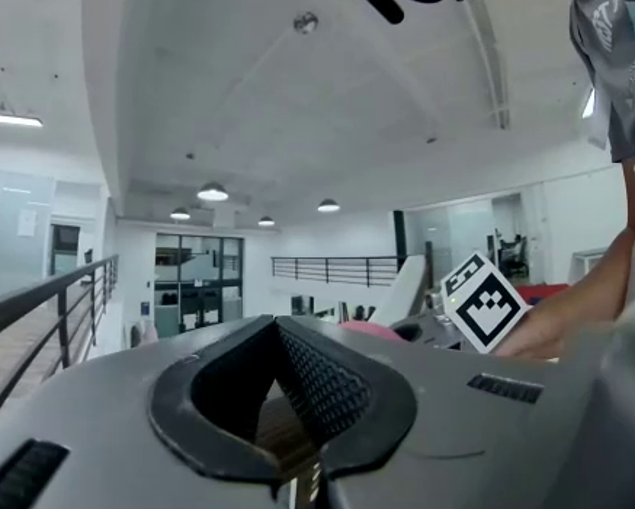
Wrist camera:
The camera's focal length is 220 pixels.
Query: Tell me the distance from the viewpoint to the spot at pixel (183,240). Measure in feet. A rough figure will do.
Result: The spot at pixel (183,240) sits about 24 feet away.
Query: Which sits in front relative to the camera, the spot at pixel (102,101) or the spot at pixel (400,224)?
Result: The closer one is the spot at pixel (102,101).
Query: From the camera's viewpoint, is the spot at pixel (150,279) closer in than the spot at pixel (118,236)? Answer yes or no.
Result: No
Query: How far off is the spot at pixel (353,252) from whoever took this picture? Measure in feet. A rough figure will do.
Result: Looks like 24 feet.
Query: Distance of the spot at pixel (141,281) from the lens? Measure in feet. A rough figure will do.
Result: Roughly 20 feet from the viewpoint.
